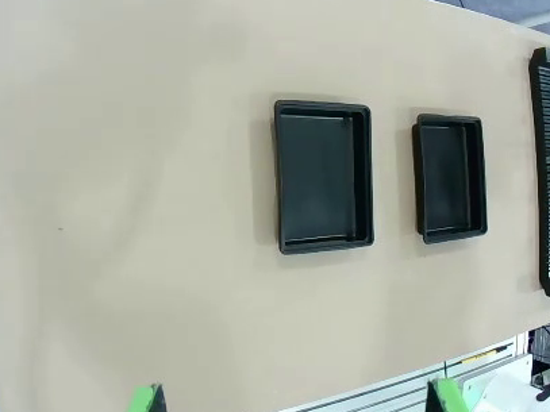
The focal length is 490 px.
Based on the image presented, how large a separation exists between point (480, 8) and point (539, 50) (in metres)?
1.442

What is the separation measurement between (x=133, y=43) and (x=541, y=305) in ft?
2.813

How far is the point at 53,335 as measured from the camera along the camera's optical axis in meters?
0.502

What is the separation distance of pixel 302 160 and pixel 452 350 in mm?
416

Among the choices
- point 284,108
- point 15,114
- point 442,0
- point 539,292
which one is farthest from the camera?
point 442,0

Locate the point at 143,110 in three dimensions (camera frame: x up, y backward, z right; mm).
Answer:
(112, -542, -151)

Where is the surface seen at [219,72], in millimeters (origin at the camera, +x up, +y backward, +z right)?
(164, -580, -68)

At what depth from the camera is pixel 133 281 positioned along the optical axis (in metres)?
0.540

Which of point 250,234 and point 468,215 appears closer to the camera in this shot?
point 250,234

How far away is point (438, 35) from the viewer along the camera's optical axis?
72.4cm

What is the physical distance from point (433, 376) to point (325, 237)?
476 millimetres

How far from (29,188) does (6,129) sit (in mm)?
72

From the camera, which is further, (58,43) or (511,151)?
(511,151)

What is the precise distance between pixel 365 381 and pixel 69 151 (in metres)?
0.512

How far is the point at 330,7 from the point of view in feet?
2.104

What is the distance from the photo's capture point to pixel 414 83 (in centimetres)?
70.3

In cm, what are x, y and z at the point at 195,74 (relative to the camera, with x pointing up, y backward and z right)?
(15.8, -56.7, -9.6)

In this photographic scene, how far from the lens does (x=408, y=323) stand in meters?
0.707

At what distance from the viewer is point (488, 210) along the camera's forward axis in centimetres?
77.6

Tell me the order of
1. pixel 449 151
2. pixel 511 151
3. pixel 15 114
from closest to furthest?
pixel 15 114, pixel 449 151, pixel 511 151

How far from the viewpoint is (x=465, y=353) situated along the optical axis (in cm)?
76.3

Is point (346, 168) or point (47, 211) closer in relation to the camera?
point (47, 211)

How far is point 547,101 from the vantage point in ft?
2.678
